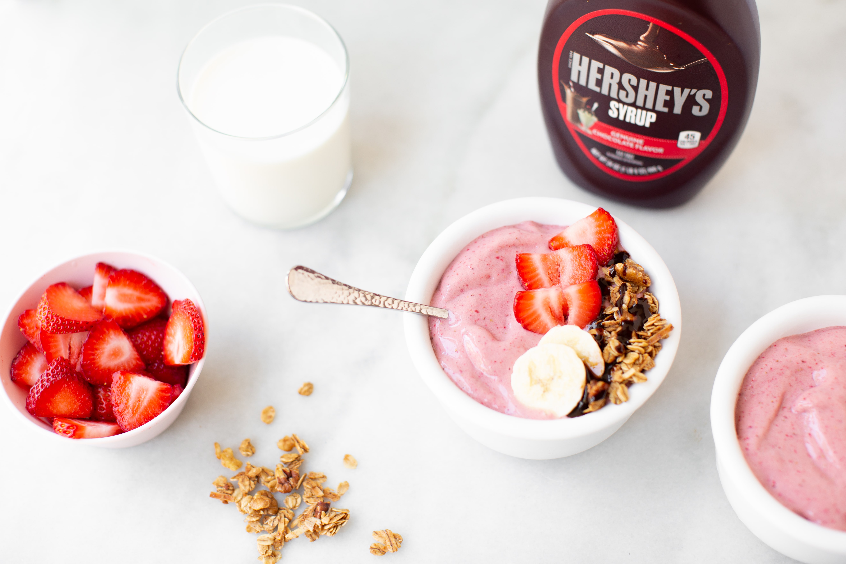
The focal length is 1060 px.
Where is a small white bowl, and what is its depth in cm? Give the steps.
Location: (519, 426)
Edge pixels: (483, 208), (577, 452)
Apparent span = √((577 - 483)² + (452 - 208)²) = 261 px
Actual span ≈ 11.5 cm
Depth = focal length × actual span / apparent span = 1060 × 11.5 / 261 = 46.7 cm
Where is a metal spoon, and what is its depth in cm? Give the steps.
Location: (346, 293)
Edge pixels: (285, 280), (447, 315)
Apparent span = √((447 - 285)² + (315 - 280)²) = 166 px
Actual span ≈ 7.5 cm
Depth = focal length × actual span / apparent span = 1060 × 7.5 / 166 = 47.9 cm
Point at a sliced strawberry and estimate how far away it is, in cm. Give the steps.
Location: (591, 235)
Edge pixels: (549, 240), (617, 232)
Apparent span = √((617 - 549)² + (240 - 232)²) = 68 px
Actual span ≈ 3.1 cm
Depth = focal length × actual span / apparent span = 1060 × 3.1 / 68 = 48.3 cm
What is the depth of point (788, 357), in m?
0.460
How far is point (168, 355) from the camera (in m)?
0.502
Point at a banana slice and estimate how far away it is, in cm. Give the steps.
Location: (549, 379)
Edge pixels: (511, 373), (584, 384)
Apparent span = √((584 - 511)² + (384 - 373)²) = 74 px
Actual span ≈ 3.1 cm
Depth = focal length × actual span / apparent span = 1060 × 3.1 / 74 = 44.4 cm
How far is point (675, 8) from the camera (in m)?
0.460
